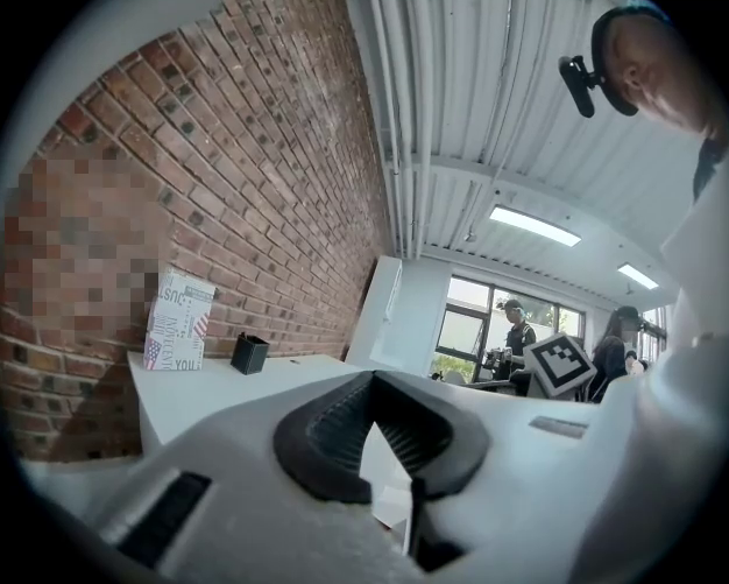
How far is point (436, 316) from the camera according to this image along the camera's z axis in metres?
2.957

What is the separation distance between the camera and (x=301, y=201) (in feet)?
2.447

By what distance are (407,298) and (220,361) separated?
2.885 meters

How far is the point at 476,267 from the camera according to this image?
9.804 feet

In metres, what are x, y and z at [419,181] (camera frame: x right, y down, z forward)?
(0.555, -1.121, 1.558)

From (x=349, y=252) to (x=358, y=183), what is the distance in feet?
1.778

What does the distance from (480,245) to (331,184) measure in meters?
2.827

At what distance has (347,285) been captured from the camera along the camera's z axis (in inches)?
60.94

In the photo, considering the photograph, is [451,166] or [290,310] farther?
[451,166]

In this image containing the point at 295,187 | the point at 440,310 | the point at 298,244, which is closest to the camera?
the point at 295,187

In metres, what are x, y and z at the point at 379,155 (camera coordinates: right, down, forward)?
(0.130, -1.270, 1.390)

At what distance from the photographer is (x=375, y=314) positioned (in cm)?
188.1

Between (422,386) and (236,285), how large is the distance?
2.277 ft

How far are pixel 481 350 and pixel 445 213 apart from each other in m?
2.551

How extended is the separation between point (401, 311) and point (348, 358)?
5.016ft

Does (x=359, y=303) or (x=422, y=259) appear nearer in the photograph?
(x=359, y=303)

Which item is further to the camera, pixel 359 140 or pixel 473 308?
pixel 473 308

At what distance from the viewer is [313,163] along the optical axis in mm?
728

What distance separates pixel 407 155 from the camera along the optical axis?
4.272 feet

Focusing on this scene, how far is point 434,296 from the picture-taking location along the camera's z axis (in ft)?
10.016

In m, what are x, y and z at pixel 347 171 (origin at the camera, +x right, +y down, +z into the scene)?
(-0.113, -0.786, 1.017)

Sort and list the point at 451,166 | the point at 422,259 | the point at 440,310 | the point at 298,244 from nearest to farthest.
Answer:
the point at 298,244
the point at 451,166
the point at 440,310
the point at 422,259

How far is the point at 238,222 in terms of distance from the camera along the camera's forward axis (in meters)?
0.501
